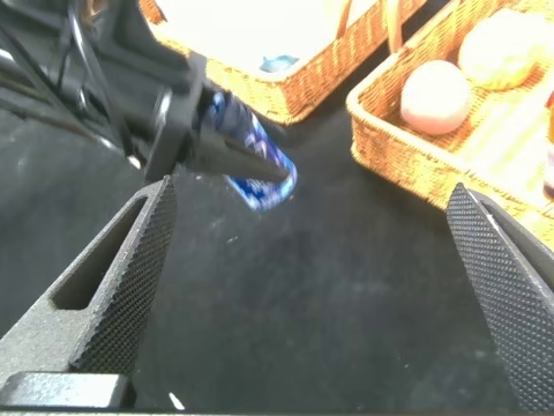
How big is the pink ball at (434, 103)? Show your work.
Real size ≈ 6.8 cm
Opposite edges: (425, 132), (448, 62)
Size in the image = √((448 - 425)² + (132 - 62)²) = 74 px
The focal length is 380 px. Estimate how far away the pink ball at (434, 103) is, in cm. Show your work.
Depth = focal length × real size / size in the image = 380 × 6.8 / 74 = 34.9 cm
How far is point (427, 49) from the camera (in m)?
0.394
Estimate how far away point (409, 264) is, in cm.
31.9
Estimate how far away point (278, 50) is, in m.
0.522
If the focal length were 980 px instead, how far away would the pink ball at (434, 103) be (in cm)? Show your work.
Depth = focal length × real size / size in the image = 980 × 6.8 / 74 = 90.1 cm
